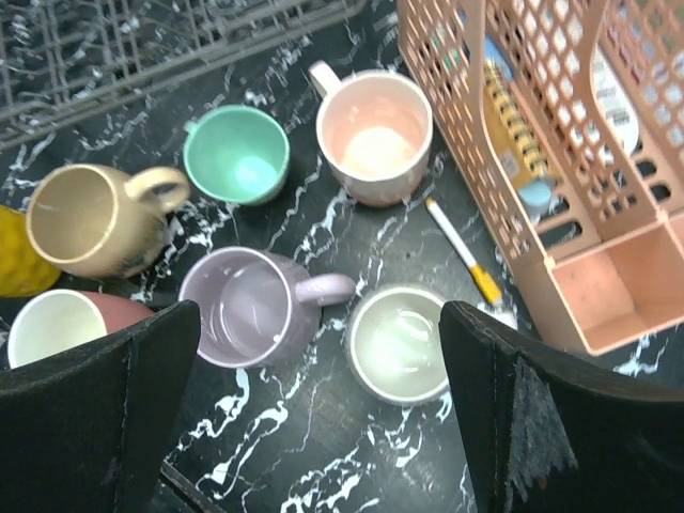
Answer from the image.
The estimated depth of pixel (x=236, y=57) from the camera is 0.443m.
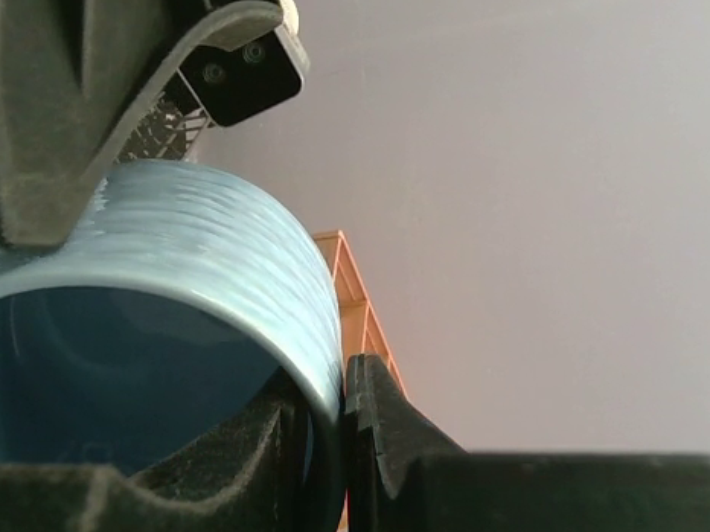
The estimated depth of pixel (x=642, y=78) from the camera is 0.711m.
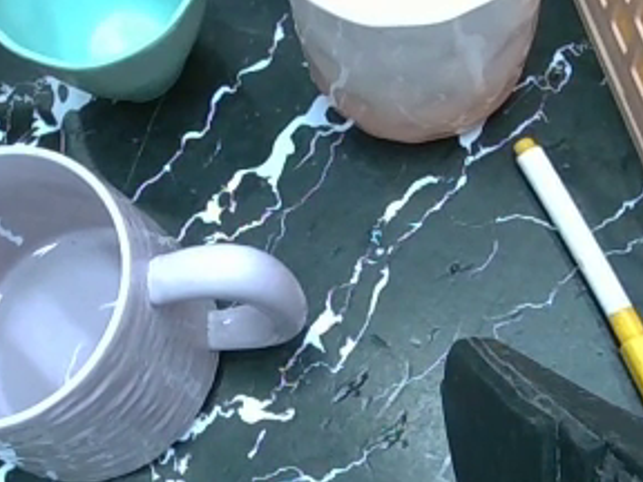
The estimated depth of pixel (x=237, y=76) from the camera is 0.369m.
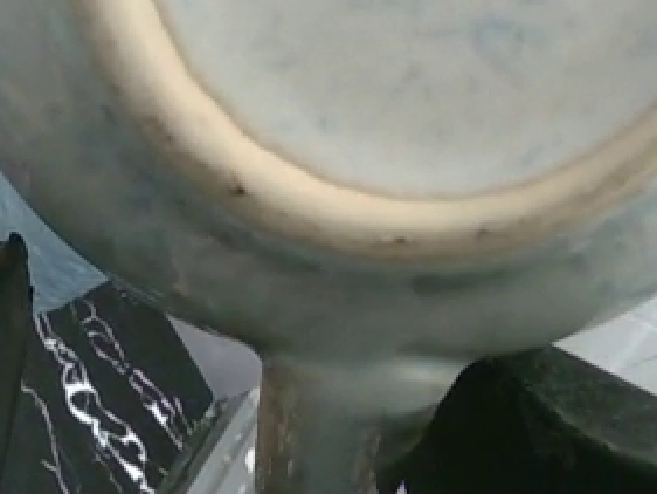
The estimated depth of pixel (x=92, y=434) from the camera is 0.523m.
